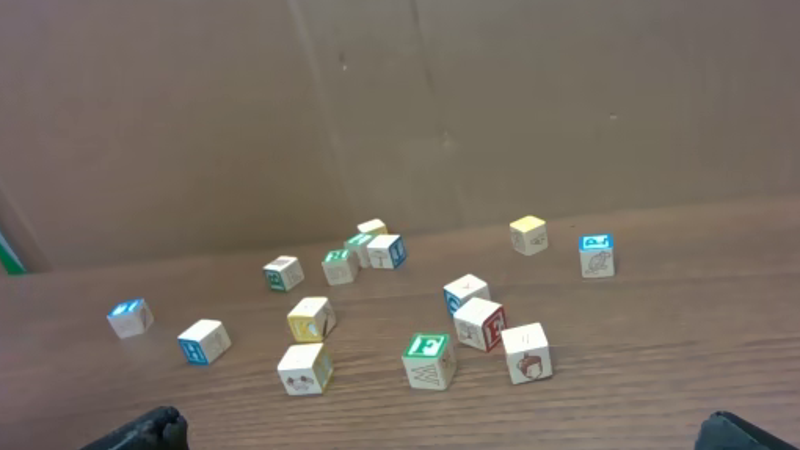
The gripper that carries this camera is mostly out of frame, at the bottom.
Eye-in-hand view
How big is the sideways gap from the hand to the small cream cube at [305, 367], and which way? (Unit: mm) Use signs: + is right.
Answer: -119
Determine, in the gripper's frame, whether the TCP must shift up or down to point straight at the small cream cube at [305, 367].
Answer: down
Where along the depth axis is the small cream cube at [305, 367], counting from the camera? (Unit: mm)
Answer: 399
